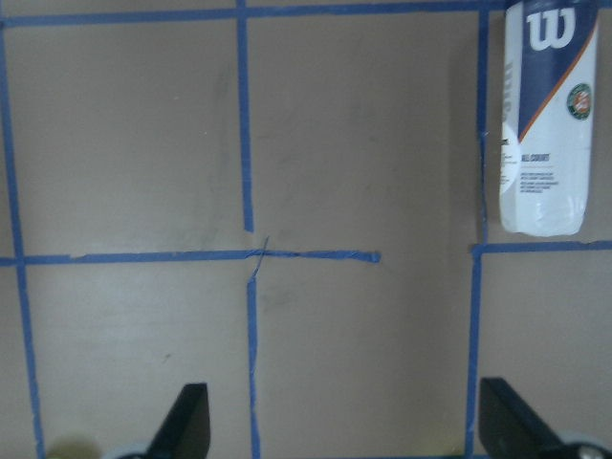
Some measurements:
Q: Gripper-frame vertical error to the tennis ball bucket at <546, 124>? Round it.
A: 13 centimeters up
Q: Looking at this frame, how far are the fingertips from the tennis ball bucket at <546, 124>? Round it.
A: approximately 33 centimeters
